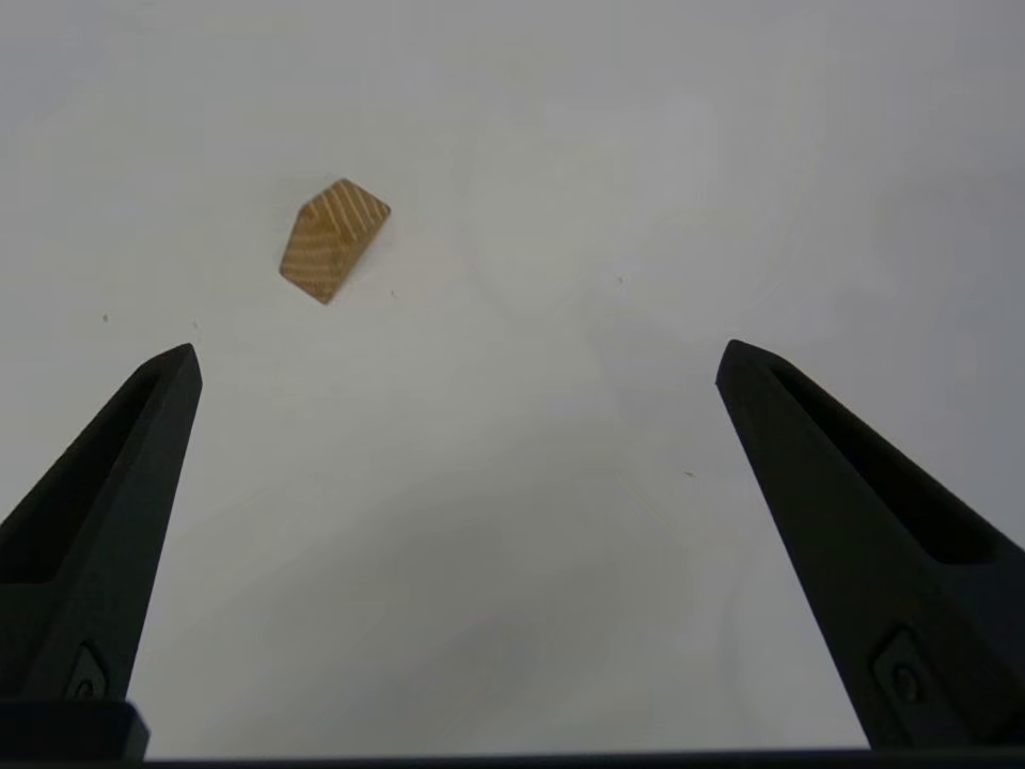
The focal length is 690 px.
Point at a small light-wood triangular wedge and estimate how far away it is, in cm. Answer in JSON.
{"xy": [332, 240], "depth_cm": 26.1}
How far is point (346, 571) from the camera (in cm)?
27.9
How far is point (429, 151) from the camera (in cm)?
28.4
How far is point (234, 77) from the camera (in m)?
0.285
